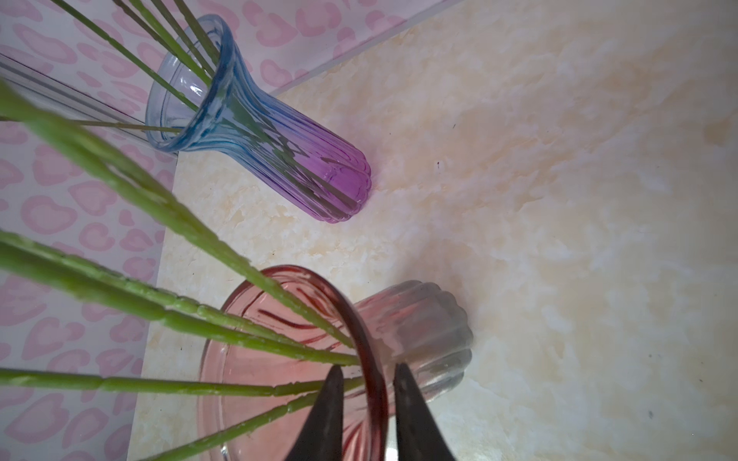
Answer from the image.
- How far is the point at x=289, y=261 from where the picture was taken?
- 40.2cm
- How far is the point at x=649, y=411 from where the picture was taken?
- 19.6cm
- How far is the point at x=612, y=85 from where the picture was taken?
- 24.8cm
